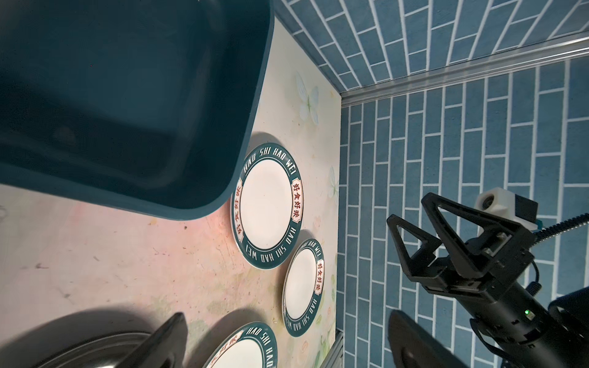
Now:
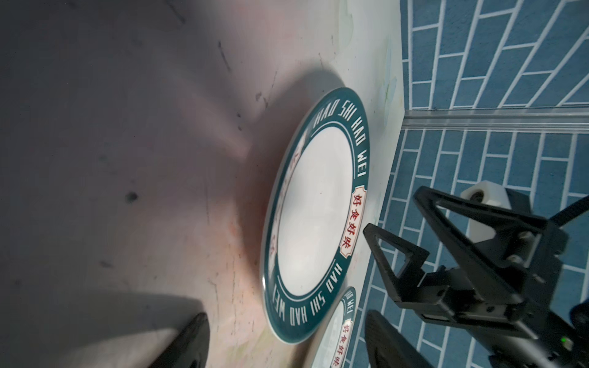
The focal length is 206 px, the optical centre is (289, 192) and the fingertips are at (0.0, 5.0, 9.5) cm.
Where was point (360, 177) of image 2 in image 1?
[293, 174]
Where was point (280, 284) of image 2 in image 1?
[250, 244]
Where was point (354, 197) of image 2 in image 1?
[293, 186]
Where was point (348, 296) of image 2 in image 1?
[312, 245]
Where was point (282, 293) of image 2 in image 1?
[253, 248]
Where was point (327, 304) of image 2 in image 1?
[288, 250]
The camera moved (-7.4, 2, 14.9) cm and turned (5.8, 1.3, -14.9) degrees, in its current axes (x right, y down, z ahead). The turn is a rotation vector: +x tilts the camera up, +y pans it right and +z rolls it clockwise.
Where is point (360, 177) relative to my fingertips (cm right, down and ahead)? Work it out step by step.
Match in image 1: (293, 174)
Lens distortion: small
Without the rotation = (293, 174) rotated by (-5.8, -1.3, 14.9) degrees = (290, 196)
Parallax in x = 290 − 360 = -70 px
Pixels from centre = 290 − 289 = 1 px
Depth = (focal length × move right − pixels from centre × move ahead) ÷ parallax = (206 × (-7.4) − 1 × 14.9) ÷ (-70) = (-1524.4 − 14.9) ÷ (-70) = -1539.3 ÷ (-70) = 22.0 cm
Right of the camera = (x − centre x) × depth ÷ focal length = (360 − 289) × 22.0 ÷ 206 = 7.6 cm
Down from the camera = (y − centre y) × depth ÷ focal length = (177 − 192) × 22.0 ÷ 206 = -1.6 cm
From the fingertips = (right, down, depth) − fingertips = (7.6, -1.6, 22.0) − (0.0, 5.0, 9.5) = (7.6, -6.6, 12.5) cm
Between the fingers? no
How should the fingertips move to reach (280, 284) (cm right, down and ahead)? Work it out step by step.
Match in image 1: (250, 244)
Lens distortion: small
Without the rotation = (250, 244) rotated by (-5.8, -1.3, 14.9) degrees = (229, 254)
Parallax in x = 229 − 280 = -51 px
Pixels from centre = 229 − 289 = -60 px
Depth = (focal length × move right − pixels from centre × move ahead) ÷ parallax = (206 × (-7.4) − (-60) × 14.9) ÷ (-51) = (-1524.4 − (-894)) ÷ (-51) = -630.4 ÷ (-51) = 12.4 cm
Right of the camera ≈ -0.5 cm
Down from the camera ≈ 5.1 cm
From the fingertips = (right, down, depth) − fingertips = (-0.5, 5.1, 12.4) − (0.0, 5.0, 9.5) = (-0.5, 0.1, 2.9) cm
Between the fingers? no
